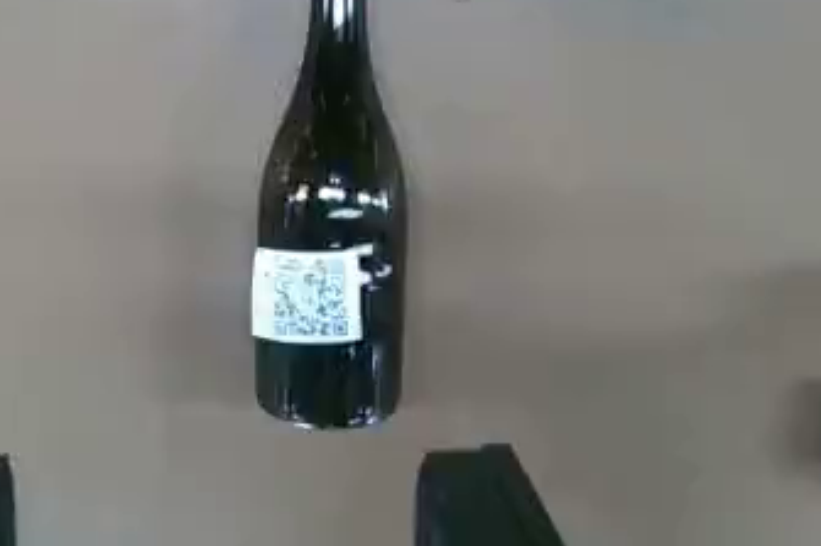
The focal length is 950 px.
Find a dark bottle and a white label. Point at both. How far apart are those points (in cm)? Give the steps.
Dark bottle: pixel (334, 175), depth ≈ 52.0 cm
White label: pixel (312, 295), depth ≈ 51.1 cm
Gap across the image ≈ 6.6 cm
Depth gap = 52.0 − 51.1 = 0.9 cm
Total distance = √(gap across the image² + depth gap²) = √(6.6² + 0.9²) = 6.7 cm
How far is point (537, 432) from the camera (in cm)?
60.2
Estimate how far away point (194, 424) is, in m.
0.612
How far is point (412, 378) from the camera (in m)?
0.600
